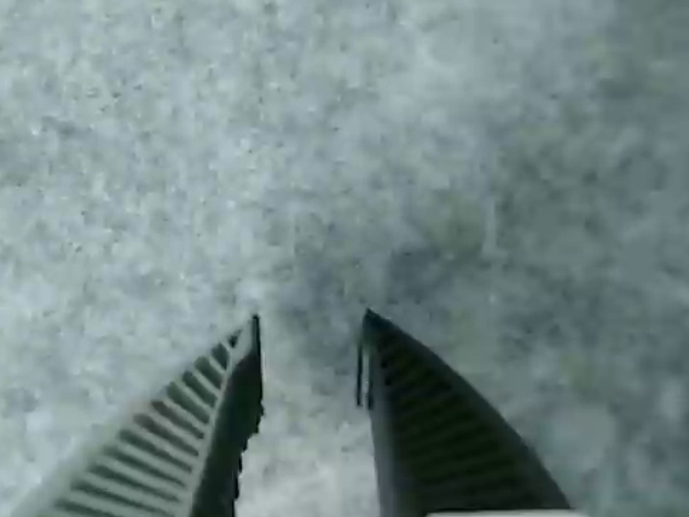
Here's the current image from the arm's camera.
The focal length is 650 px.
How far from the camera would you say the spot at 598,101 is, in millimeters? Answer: 108 millimeters
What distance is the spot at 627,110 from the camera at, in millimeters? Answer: 107 millimeters
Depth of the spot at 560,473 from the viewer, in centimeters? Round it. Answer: 12 centimeters
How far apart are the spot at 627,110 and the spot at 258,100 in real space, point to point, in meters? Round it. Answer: 0.06 meters
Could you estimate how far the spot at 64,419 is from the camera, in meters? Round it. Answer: 0.14 meters
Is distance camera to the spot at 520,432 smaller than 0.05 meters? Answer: nope
